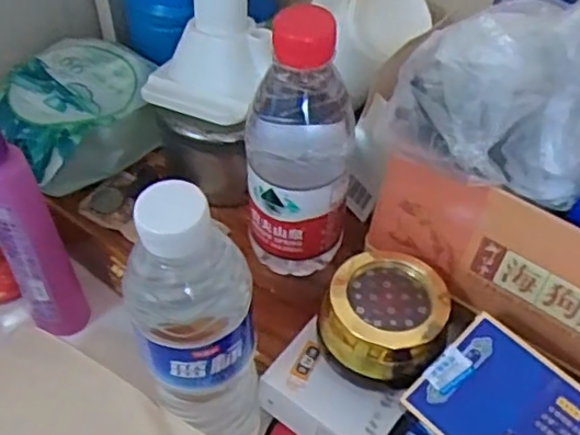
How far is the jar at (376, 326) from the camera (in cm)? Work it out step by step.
Edges: (317, 318), (449, 318)
Real size: about 7.1 cm
Apparent size = 449 - 317 = 132 px
Focal length: about 680 px
Distance from the camera = focal length * real size / apparent size = 680 * 7.1 / 132 = 36.6 cm
